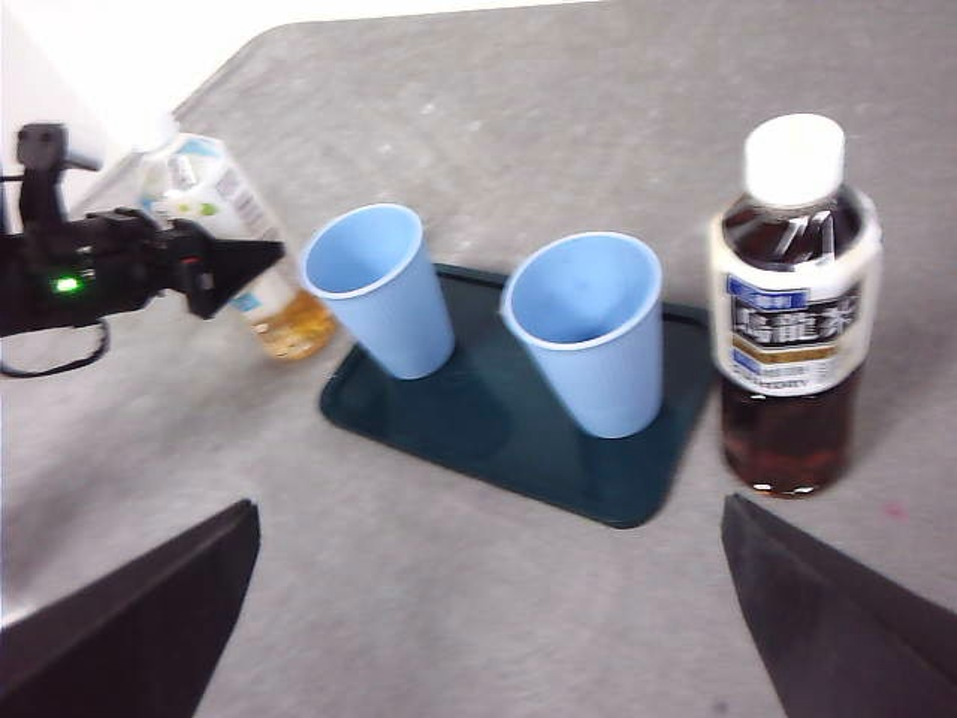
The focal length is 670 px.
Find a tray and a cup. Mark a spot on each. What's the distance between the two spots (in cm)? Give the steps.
Tray: pixel (483, 418), depth ≈ 45.3 cm
Cup: pixel (583, 299), depth ≈ 40.8 cm
Difference across the image ≈ 9.7 cm
Depth difference = 45.3 − 40.8 = 4.5 cm
Total distance = √(difference across the image² + depth difference²) = √(9.7² + 4.5²) = 10.7 cm
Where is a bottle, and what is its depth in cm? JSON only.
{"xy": [796, 247], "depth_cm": 24.1}
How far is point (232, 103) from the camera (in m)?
0.868
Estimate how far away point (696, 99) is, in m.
0.594
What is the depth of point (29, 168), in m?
0.383
